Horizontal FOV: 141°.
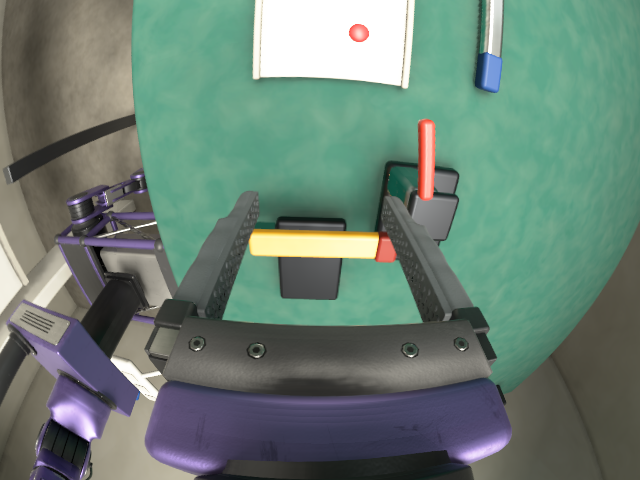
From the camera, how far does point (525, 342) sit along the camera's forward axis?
587 mm

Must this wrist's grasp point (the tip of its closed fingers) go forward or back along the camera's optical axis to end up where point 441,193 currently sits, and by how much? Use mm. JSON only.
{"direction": "forward", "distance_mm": 46}

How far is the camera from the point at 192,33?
205mm

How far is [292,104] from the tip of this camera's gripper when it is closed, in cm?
16.4

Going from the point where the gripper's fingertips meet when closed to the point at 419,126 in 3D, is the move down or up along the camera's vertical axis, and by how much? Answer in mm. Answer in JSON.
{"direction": "up", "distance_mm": 52}

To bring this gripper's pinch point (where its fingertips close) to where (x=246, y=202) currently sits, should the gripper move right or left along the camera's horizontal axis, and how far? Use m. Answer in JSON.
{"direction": "left", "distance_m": 0.043}

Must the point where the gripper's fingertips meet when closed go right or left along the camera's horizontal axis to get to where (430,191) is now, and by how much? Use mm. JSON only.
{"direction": "right", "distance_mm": 79}

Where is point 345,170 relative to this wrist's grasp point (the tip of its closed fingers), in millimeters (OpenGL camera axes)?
(30, 62, -142)

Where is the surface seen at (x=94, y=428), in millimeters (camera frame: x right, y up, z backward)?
(-431, -360, -262)

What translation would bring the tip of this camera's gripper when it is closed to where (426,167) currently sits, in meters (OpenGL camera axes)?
(0.073, 0.027, 0.003)

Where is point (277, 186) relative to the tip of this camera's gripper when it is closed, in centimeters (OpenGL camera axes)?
(-5.4, 4.4, -15.2)

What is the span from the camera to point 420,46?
0.221m

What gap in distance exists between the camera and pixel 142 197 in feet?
3.578

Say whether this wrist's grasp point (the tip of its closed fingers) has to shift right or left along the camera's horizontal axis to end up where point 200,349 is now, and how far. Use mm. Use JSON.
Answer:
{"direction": "left", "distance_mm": 29}

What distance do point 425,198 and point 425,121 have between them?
56 mm

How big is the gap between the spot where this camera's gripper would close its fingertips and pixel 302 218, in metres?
0.160

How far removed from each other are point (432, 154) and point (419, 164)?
0.041ft

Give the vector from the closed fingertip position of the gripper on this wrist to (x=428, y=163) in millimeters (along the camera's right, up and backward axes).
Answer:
(74, 29, 5)

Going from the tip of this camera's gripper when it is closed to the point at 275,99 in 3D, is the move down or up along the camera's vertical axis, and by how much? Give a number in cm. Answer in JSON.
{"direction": "up", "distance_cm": 13.5}
